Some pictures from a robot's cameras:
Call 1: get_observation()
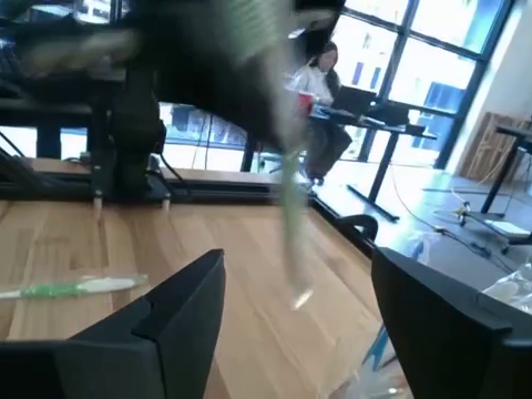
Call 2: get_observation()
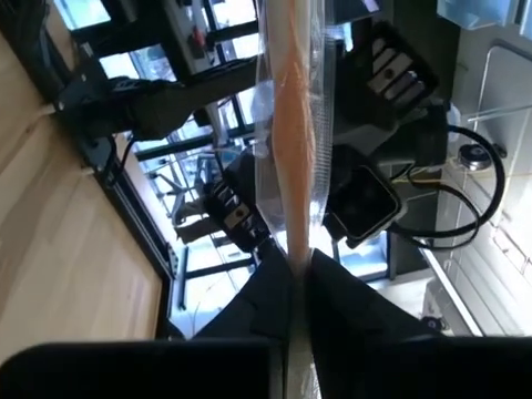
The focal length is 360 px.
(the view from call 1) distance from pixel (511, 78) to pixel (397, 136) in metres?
2.19 m
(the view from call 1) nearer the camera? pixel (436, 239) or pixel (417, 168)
pixel (436, 239)
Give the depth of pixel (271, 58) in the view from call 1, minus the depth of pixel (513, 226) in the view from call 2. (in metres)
-2.96 m
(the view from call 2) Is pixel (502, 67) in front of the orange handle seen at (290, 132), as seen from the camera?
no
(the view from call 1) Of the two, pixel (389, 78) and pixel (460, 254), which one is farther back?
pixel (389, 78)
